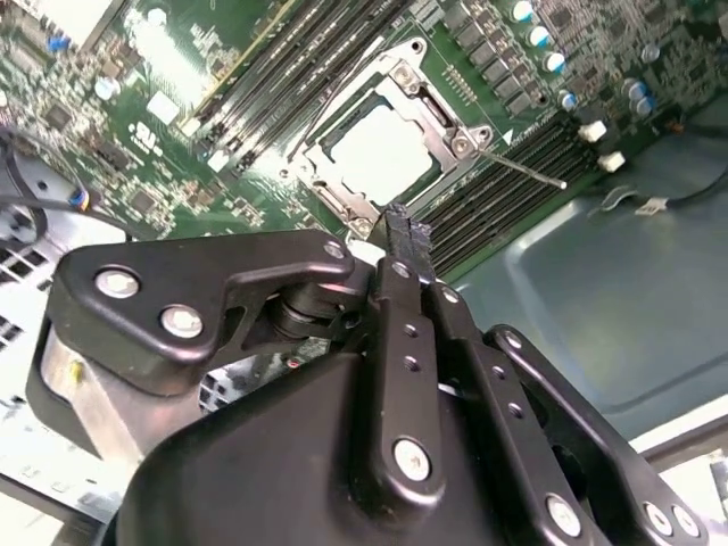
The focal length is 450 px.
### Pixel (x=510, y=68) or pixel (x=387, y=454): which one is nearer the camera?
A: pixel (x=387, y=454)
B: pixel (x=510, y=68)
A

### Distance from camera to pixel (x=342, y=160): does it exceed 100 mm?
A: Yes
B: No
A

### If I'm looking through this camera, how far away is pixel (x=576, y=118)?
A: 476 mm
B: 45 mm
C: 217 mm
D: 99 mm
C

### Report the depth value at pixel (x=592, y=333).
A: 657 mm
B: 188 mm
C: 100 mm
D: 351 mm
B

